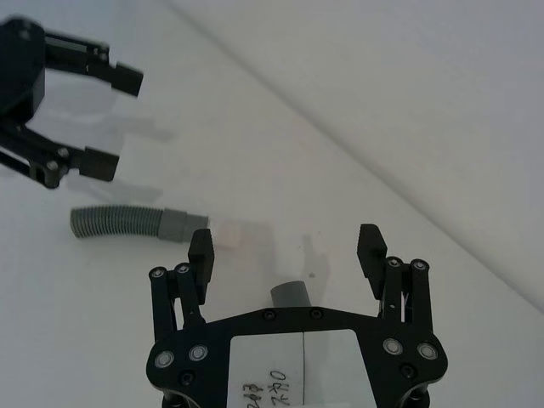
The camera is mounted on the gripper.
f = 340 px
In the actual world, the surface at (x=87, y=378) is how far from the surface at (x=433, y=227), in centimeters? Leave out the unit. 38.0
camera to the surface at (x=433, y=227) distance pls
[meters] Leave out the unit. 0.405
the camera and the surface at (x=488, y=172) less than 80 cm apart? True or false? true
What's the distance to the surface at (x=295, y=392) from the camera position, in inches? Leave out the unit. 3.7
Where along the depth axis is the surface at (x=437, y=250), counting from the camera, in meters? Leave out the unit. 0.378
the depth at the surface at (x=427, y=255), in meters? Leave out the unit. 0.370
